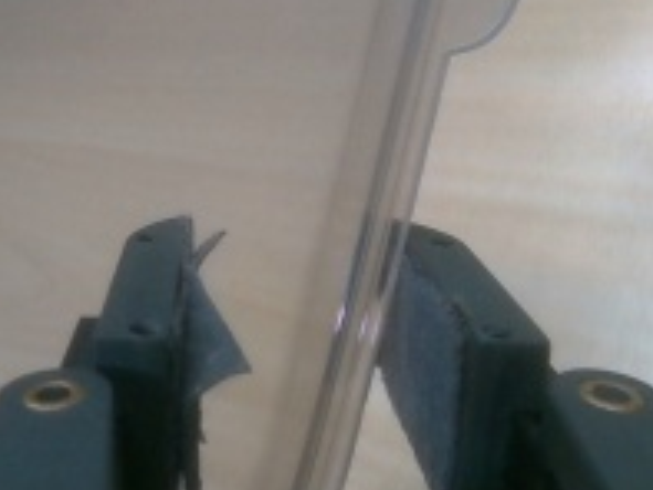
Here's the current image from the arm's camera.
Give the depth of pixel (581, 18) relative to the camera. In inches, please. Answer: ~7.0 inches
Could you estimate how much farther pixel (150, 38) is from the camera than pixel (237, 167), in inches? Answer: ~1.6 inches
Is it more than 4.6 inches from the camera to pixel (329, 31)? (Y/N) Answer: Y
